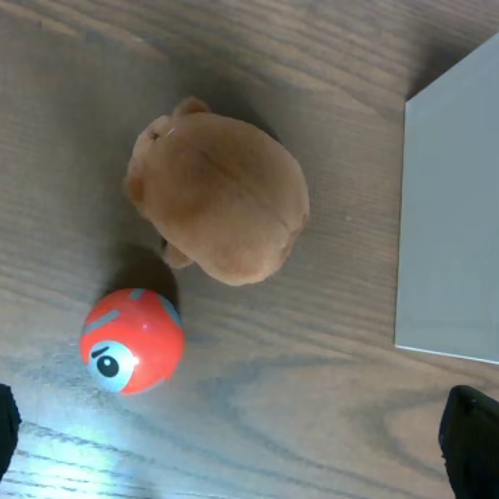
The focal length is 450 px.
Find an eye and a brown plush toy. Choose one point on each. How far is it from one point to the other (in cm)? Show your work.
Eye: at (112, 359), depth: about 23.1 cm
Brown plush toy: at (214, 182), depth: about 23.0 cm
Offset across the image: about 10.5 cm
Depth offset = 23.1 - 23.0 = 0.1 cm
Straight-line distance = sqrt(offset across the image^2 + depth offset^2) = sqrt(10.5^2 + 0.1^2) = 10.5 cm
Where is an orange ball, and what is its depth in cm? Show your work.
Pixel: (133, 338)
Edges: (84, 364), (177, 317)
Apparent size = sqrt((177 - 84)^2 + (364 - 317)^2) = 104 px
Physical size: about 5.5 cm
Depth = focal length * physical size / apparent size = 450 * 5.5 / 104 = 23.8 cm
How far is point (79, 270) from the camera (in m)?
0.288
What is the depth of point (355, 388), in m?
0.311
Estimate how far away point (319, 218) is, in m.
0.322
